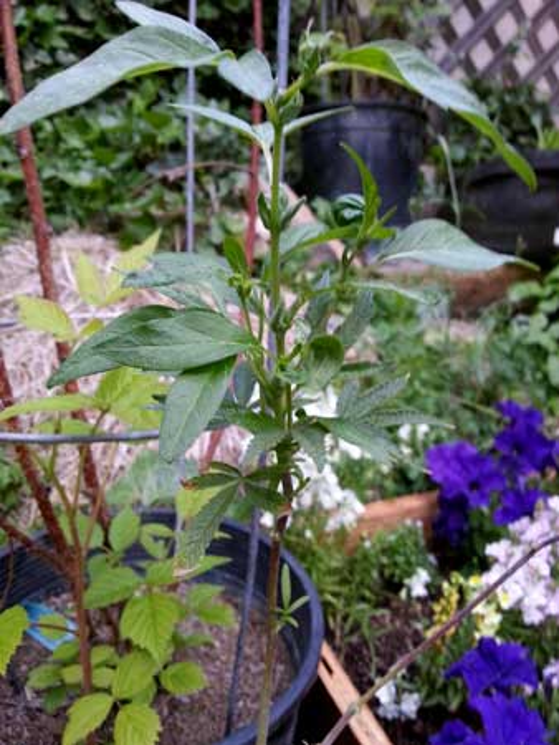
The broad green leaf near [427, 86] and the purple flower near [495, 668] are 48.9 centimetres apart.
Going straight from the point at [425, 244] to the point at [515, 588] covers 39.8 centimetres.
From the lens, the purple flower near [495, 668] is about 83.9 centimetres away.
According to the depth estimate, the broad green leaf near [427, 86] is 59.0 centimetres from the camera.
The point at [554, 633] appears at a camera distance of 93.3 centimetres.
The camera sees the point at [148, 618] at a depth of 75.8 centimetres.
